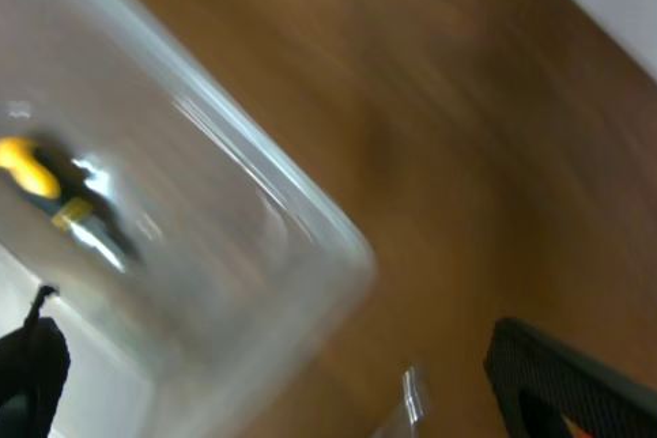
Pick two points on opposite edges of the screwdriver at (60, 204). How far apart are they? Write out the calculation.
True size ≈ 3.1 cm
Edges: (49, 217), (79, 184)
Size in the image = √((79 − 49)² + (217 − 184)²) = 45 px
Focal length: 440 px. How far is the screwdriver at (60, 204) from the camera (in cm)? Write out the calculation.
Distance = focal length × true size / size in the image = 440 × 3.1 / 45 = 30.3 cm
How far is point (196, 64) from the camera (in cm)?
32.5
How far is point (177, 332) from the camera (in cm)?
32.5
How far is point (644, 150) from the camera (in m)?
0.361
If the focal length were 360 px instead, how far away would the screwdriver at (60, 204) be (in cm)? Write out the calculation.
Distance = focal length × true size / size in the image = 360 × 3.1 / 45 = 24.8 cm
